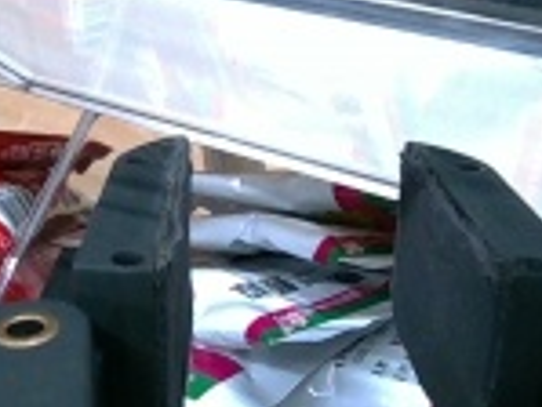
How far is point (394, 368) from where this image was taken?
6.12 inches

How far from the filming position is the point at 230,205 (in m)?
0.189

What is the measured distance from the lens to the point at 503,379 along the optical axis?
0.076 metres

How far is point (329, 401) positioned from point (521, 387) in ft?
0.279

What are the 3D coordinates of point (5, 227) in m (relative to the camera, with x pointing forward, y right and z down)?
(0.174, -0.059, 0.005)

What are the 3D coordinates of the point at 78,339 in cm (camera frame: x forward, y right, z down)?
(6.6, -1.6, 1.1)

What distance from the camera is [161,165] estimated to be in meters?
0.093

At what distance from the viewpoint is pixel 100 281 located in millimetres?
70

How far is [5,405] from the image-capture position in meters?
0.058

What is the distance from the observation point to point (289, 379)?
0.154 metres

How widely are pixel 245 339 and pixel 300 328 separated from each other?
10 millimetres

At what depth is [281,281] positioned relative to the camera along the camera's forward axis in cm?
16.4

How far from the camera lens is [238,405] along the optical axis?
0.148 m

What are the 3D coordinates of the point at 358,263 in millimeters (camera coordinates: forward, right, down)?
(162, 17, 12)
